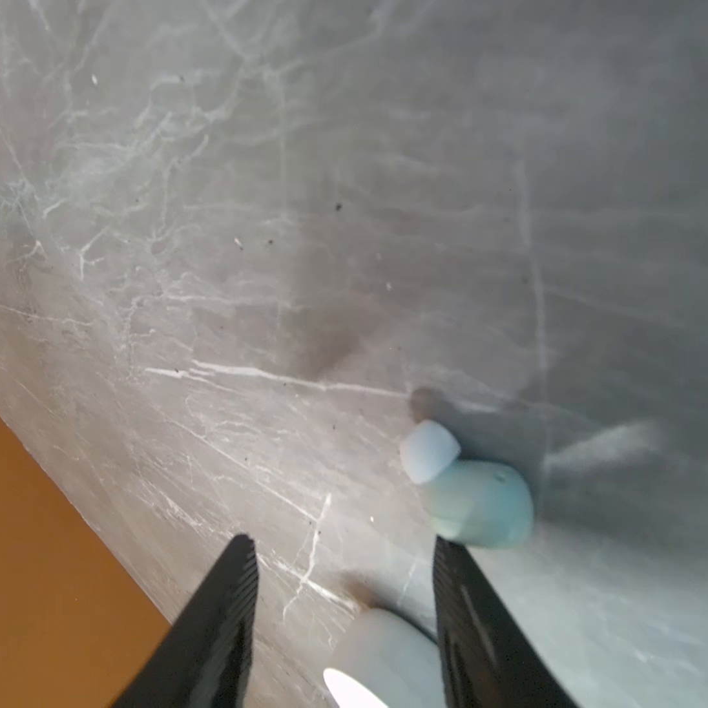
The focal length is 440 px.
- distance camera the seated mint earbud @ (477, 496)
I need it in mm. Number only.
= 86
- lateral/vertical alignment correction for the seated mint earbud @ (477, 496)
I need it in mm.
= right: 27, up: 18
